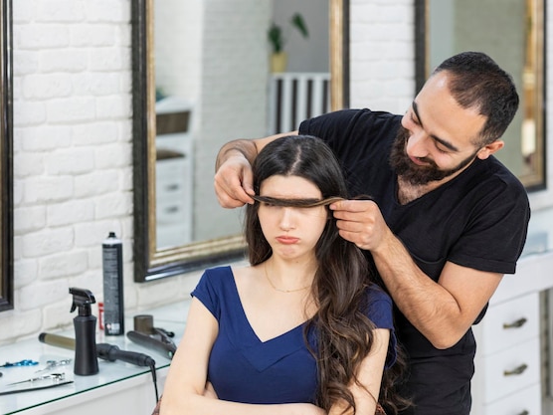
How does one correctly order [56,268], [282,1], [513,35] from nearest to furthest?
1. [56,268]
2. [282,1]
3. [513,35]

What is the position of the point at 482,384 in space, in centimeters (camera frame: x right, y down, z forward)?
(72, 62, 367)

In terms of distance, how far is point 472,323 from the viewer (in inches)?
94.6

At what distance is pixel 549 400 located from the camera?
492 cm

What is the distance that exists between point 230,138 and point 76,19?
71 centimetres

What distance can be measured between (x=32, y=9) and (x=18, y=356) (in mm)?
930

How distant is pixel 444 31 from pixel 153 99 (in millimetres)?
1721

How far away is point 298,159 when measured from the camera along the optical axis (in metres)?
2.21

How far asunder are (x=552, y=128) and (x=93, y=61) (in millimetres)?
2777

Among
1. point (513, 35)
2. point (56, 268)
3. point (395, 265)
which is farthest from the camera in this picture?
point (513, 35)

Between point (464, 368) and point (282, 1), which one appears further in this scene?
point (282, 1)

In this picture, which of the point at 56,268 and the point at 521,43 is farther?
the point at 521,43

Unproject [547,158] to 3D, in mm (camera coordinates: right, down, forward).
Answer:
(1293, -233, 5014)

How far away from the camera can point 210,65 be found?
11.0 ft

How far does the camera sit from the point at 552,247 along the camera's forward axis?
407 centimetres

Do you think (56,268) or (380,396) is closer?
(380,396)

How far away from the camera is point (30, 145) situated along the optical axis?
2858 mm

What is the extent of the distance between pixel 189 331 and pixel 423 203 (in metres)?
0.60

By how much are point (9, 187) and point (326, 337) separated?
106 centimetres

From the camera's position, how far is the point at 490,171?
2.37 metres

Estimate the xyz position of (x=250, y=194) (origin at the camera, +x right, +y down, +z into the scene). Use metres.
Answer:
(-0.06, -0.03, 2.22)

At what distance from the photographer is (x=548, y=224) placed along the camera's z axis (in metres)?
4.64

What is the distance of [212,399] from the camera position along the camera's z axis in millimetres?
2126
